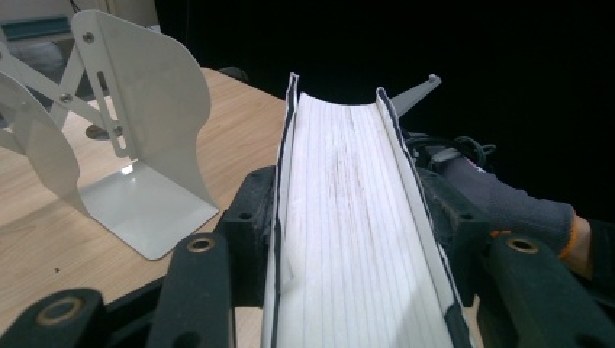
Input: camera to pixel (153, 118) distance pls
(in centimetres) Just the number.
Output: 31.8
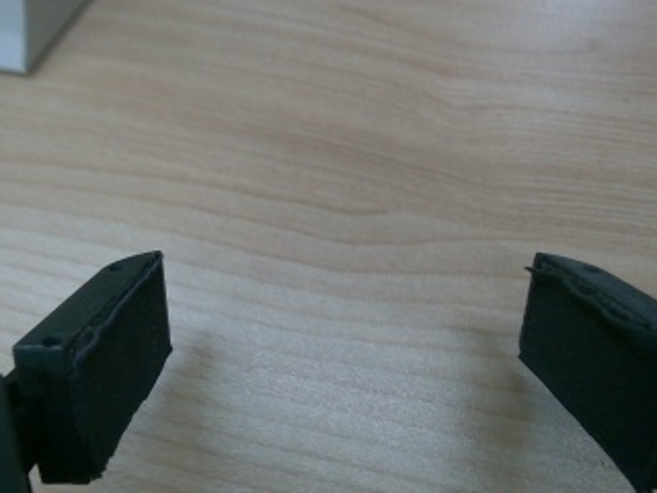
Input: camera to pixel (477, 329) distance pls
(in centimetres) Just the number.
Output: 11.3
